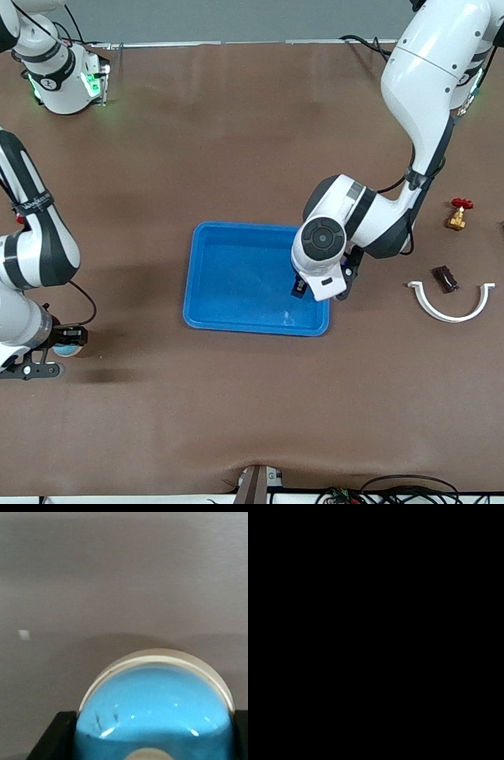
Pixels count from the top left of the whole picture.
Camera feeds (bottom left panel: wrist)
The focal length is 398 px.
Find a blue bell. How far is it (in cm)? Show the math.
Position in the image: (154, 731)
Opposite edges: (75, 738), (234, 738)
Size in the image = 234 − 75 = 159 px
Real size ≈ 5.5 cm
Distance from the camera = focal length × real size ÷ size in the image = 398 × 5.5 ÷ 159 = 13.8 cm
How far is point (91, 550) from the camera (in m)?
0.189
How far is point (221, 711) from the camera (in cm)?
13.7
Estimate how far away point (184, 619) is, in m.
0.193
